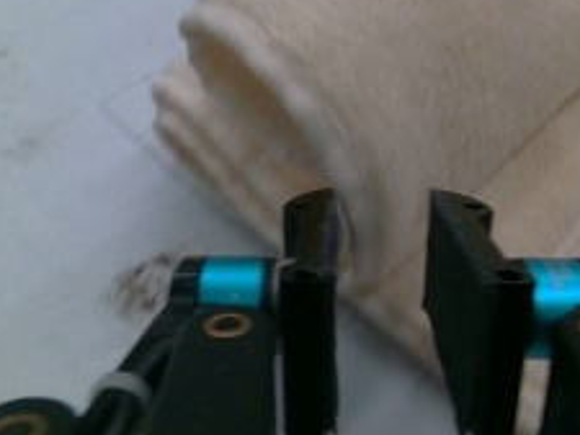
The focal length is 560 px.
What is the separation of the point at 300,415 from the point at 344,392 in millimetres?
58

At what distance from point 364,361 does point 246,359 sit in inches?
3.19

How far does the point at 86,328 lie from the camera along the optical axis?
15.2 centimetres

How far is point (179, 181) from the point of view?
0.178 meters

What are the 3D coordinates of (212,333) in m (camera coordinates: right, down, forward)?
(-0.010, 0.014, 0.071)

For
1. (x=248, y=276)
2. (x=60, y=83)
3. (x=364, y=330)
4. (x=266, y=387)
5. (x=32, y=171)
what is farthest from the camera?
(x=60, y=83)

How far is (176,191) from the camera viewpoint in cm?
17.6

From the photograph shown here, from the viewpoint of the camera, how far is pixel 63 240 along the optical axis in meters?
0.168

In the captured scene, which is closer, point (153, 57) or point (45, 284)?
point (45, 284)

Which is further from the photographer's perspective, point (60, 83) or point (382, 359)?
point (60, 83)

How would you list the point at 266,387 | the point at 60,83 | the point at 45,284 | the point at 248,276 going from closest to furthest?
the point at 266,387 < the point at 248,276 < the point at 45,284 < the point at 60,83

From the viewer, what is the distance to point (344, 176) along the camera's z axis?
116 millimetres

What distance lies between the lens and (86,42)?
0.726 ft

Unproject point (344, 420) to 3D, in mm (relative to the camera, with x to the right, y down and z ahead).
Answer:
(13, 48, 133)

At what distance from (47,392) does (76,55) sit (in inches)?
5.15

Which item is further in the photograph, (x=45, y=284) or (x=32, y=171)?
(x=32, y=171)

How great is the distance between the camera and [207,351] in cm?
6.8

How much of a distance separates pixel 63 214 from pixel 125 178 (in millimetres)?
21

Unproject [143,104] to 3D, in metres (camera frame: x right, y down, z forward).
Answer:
(-0.051, -0.040, 0.199)

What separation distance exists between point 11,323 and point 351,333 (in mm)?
91

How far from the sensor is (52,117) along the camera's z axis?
19.8cm

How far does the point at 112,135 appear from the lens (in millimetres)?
191

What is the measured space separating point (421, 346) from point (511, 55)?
0.090m
